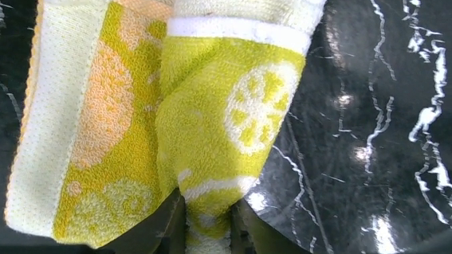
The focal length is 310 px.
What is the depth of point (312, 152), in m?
0.167
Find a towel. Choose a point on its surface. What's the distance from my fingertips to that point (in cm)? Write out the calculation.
Where the fingertips would meet: pixel (209, 200), depth ≈ 14.9 cm
Towel: pixel (143, 108), depth ≈ 13.3 cm
Forward = object depth − fingertip depth = 13.3 − 14.9 = -1.6 cm
Right of the fingertips ≈ -2.8 cm
Down from the fingertips ≈ -4.1 cm
Straight-line distance = √(forward² + right² + down²) = √((-1.6)² + (-2.8)² + (-4.1)²) = 5.2 cm
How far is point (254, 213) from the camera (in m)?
0.112
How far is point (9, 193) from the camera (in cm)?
13.0
